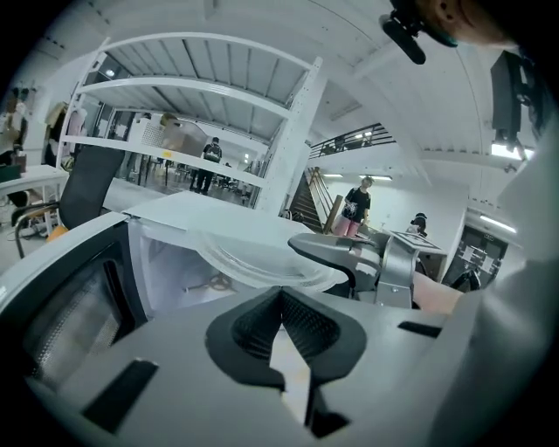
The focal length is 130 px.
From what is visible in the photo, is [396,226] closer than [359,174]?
Yes

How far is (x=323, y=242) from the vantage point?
0.135 metres

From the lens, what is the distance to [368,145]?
2915 millimetres

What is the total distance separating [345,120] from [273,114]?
446.7 centimetres

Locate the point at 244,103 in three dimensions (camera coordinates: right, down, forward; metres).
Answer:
(-0.199, -0.704, 0.598)

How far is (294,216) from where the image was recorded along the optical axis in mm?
2927

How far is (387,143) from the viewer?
2244 mm

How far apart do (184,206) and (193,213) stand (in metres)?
0.040

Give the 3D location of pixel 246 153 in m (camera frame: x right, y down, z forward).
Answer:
(-1.165, -2.561, 4.351)

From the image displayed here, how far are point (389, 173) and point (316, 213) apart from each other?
8.590ft

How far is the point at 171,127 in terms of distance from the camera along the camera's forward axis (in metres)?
0.646

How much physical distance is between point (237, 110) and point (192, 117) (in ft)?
1.969

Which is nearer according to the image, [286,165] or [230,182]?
[286,165]

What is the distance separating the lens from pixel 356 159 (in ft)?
11.485

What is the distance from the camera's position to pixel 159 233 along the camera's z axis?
0.478 feet

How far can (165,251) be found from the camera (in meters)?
0.292

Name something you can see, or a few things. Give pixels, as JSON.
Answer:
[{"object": "plate", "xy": [254, 261]}]

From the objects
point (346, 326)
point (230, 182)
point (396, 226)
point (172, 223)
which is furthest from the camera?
point (230, 182)
